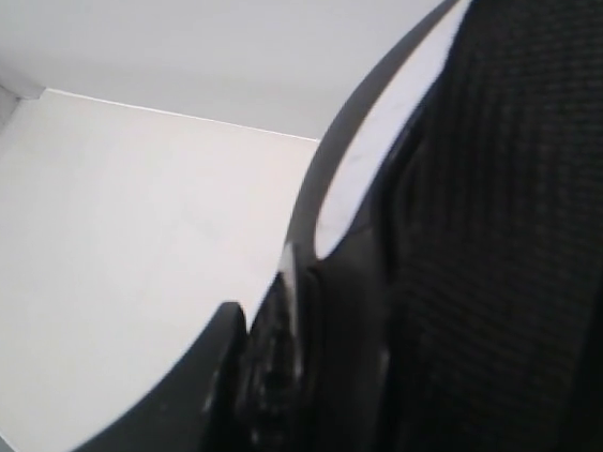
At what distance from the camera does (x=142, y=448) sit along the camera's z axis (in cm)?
6.6

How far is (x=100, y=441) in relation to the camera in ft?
0.227

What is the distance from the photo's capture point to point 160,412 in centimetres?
7.5

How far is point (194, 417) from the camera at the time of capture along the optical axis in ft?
0.242

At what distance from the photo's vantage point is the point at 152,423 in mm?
72
